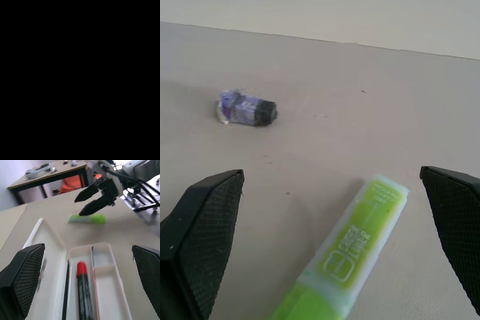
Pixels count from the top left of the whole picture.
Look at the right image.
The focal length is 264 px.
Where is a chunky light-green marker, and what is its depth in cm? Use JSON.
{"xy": [352, 259], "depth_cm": 11.7}
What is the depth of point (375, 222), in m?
0.13
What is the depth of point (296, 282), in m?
0.11
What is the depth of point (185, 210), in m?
0.07
